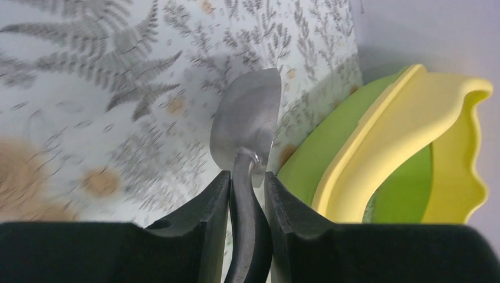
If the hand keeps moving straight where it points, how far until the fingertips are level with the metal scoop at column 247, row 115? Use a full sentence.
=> Along where the gripper points, the separation between its tips and the metal scoop at column 247, row 115 is 35 millimetres.
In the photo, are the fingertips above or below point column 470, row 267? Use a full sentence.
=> The fingertips appear above point column 470, row 267 in the photo.
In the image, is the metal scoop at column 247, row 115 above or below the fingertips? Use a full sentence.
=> The metal scoop at column 247, row 115 appears above the fingertips in the image.
